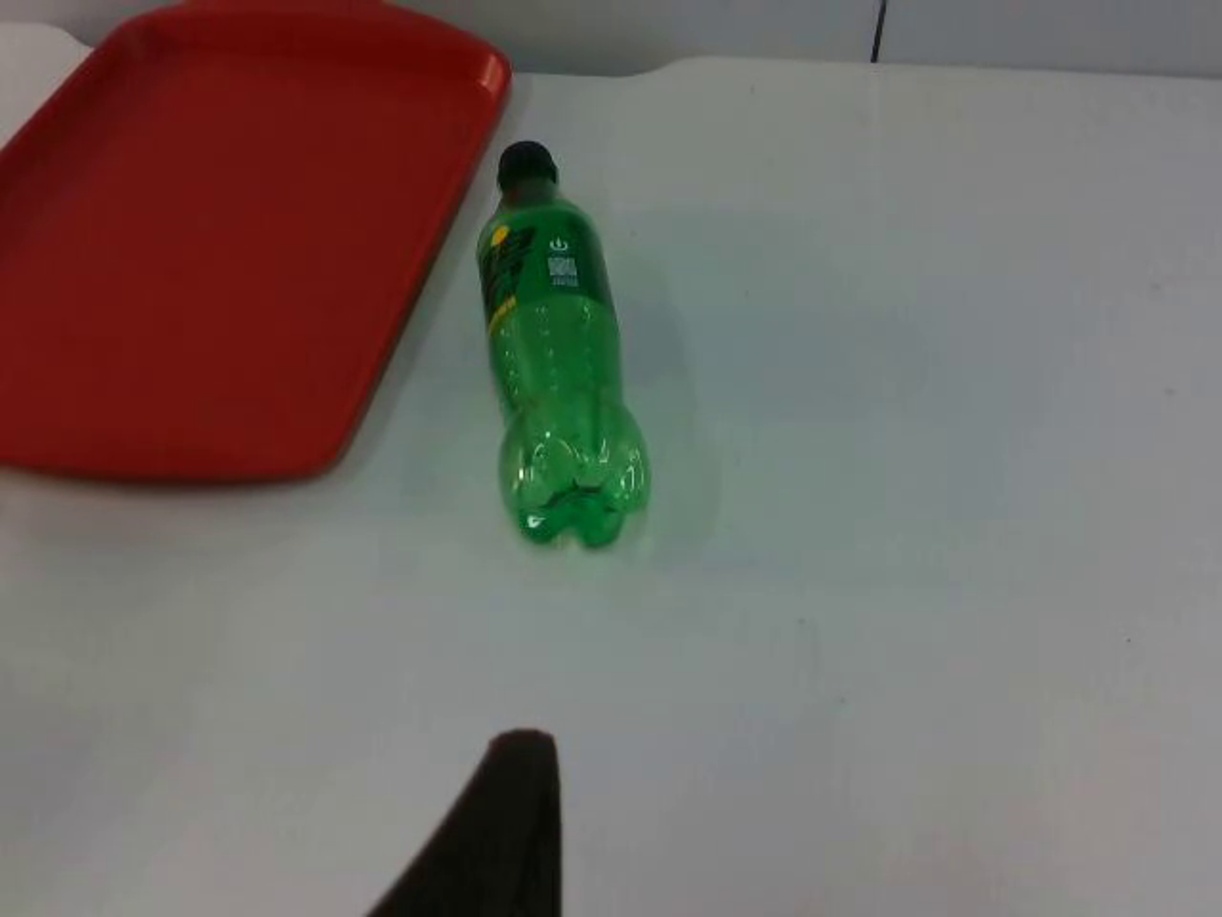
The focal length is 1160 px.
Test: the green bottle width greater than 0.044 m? Yes
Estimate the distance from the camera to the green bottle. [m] About 0.457 m
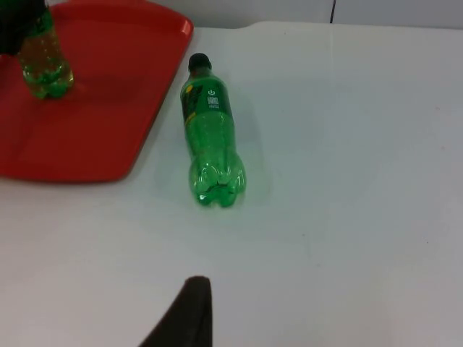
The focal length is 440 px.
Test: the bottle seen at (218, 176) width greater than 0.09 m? No
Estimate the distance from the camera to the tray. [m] About 0.683 m
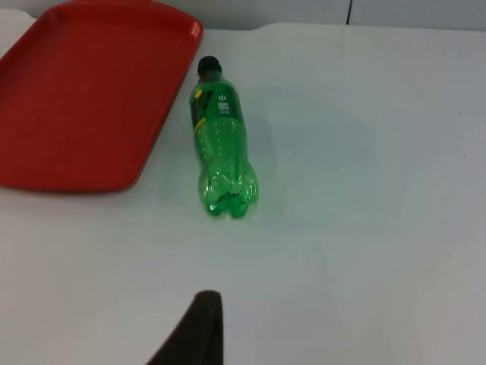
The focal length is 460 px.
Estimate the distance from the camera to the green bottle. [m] About 0.457 m
